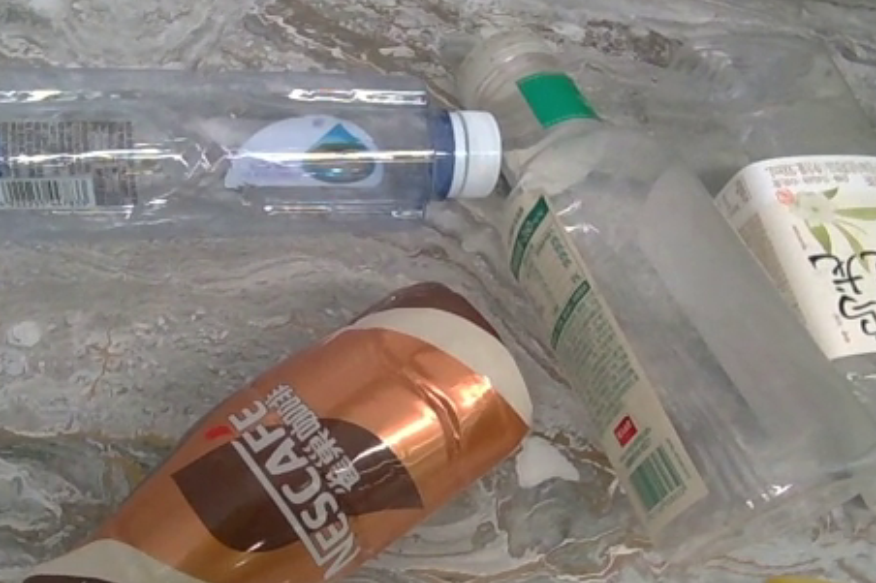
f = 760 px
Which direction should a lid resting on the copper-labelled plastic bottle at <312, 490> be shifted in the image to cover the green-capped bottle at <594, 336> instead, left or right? right
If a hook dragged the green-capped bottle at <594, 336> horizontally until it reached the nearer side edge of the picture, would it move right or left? right
